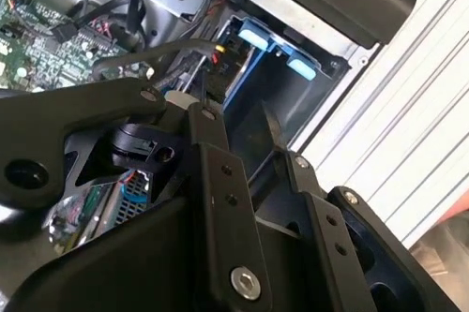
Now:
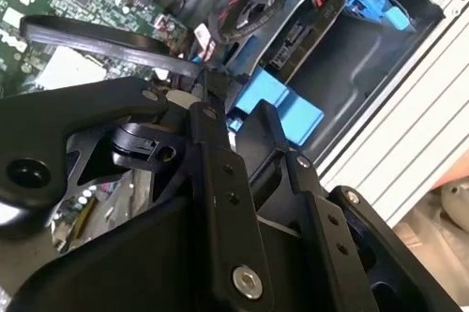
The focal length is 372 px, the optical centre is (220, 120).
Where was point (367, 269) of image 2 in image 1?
on the gripper
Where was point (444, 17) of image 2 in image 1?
[350, 67]
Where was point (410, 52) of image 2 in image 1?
[321, 102]
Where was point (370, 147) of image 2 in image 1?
[362, 174]
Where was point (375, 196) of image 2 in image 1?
hidden
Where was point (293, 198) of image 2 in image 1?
on the gripper
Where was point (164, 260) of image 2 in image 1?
on the gripper
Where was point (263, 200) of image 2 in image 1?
moved
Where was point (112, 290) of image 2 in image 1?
on the gripper
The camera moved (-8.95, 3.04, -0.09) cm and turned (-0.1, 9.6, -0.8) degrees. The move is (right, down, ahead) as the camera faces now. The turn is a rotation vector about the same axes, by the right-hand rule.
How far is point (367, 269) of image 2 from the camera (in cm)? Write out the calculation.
In image 1: it moves with the camera, so can't triangulate
Depth: about 10.1 cm
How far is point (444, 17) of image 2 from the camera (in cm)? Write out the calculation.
In image 1: (350, 67)
Lens distortion: small
Without the rotation = (350, 67) rotated by (0.1, -9.6, 0.8) degrees = (284, 70)
Shift in x = 284 - 444 = -160 px
Pixels from centre = 284 - 220 = 64 px
Depth = (focal length * move right - pixels from centre * move ahead) / shift = (372 * (-8.95) - 64 * (-0.09)) / (-160) = (-3329.4 - (-5.76)) / (-160) = -3323.64 / (-160) = 20.8 cm
